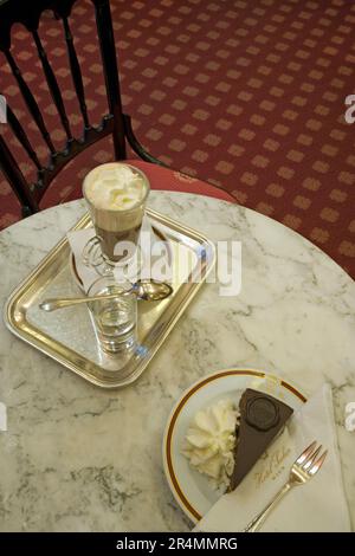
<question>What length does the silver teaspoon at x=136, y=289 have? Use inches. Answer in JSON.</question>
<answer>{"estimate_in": 5.8}</answer>
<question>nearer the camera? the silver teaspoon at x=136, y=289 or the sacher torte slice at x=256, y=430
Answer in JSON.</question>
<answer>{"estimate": "sacher torte slice"}</answer>
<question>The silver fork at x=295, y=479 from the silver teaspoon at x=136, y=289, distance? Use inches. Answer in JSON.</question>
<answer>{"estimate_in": 10.5}</answer>
